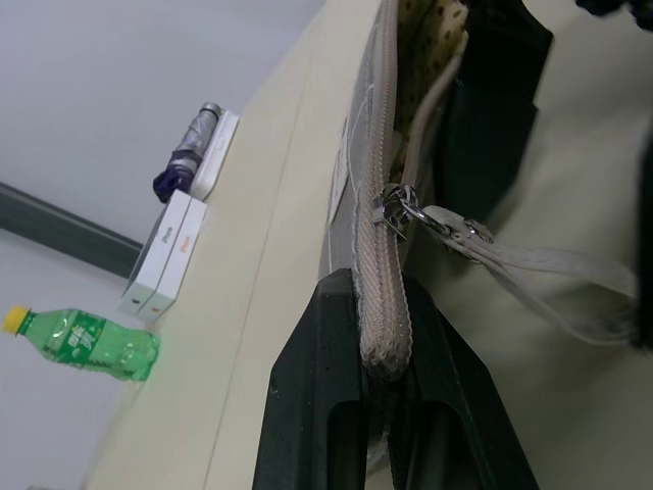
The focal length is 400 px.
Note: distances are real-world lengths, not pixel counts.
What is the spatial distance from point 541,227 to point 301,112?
338 mm

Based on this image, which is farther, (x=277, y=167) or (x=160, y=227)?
(x=160, y=227)

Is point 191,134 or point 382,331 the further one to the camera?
point 191,134

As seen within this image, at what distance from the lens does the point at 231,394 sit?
0.262 meters

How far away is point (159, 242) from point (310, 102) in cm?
28.0

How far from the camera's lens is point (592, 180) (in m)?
0.117

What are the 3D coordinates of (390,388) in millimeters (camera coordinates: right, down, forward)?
(10, 22, 64)

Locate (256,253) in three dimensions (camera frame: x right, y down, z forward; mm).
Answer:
(-59, 6, 341)

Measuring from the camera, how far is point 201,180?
631 mm

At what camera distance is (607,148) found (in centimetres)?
11.8

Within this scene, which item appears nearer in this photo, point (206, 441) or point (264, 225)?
point (206, 441)

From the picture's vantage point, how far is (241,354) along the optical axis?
27.6cm

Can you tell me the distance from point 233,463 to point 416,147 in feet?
0.663

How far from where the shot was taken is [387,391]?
6.4 cm

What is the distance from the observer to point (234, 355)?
28.6 cm

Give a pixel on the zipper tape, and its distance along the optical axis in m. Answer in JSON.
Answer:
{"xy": [383, 327], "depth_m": 0.063}

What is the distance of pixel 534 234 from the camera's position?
124mm

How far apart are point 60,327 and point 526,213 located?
1.505ft
